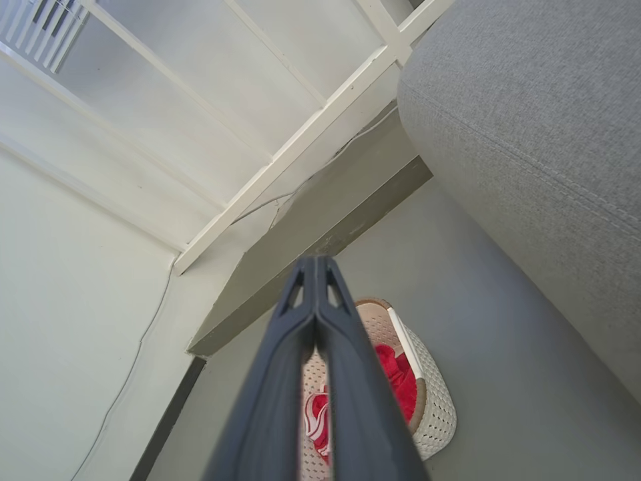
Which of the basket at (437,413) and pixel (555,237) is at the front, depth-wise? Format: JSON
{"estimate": "pixel (555,237)"}
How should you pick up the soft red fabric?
Pinch a loose fold of it gently and lift slowly so it doesn't snag.
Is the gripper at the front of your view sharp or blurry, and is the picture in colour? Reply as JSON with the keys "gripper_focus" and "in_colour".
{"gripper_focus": "blurry", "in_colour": true}
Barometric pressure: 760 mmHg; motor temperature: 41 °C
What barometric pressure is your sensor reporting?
My sensor reports a barometric pressure of 760 mmHg.
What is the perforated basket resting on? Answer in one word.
Floor
